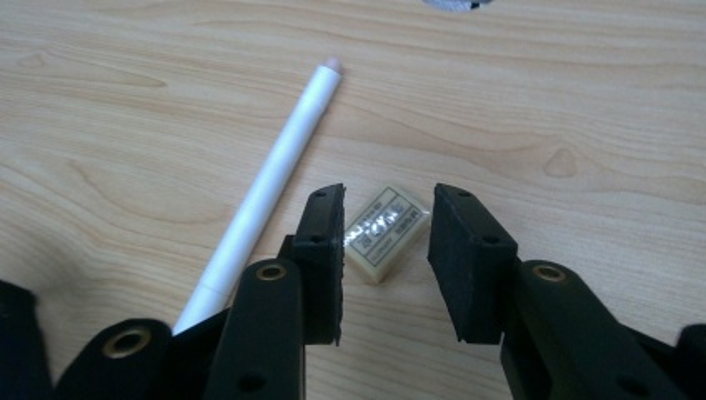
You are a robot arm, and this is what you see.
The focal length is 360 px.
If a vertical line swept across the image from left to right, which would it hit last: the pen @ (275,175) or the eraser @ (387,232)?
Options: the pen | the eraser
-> the eraser
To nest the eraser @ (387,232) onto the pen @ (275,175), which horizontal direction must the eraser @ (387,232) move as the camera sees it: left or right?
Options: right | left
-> left
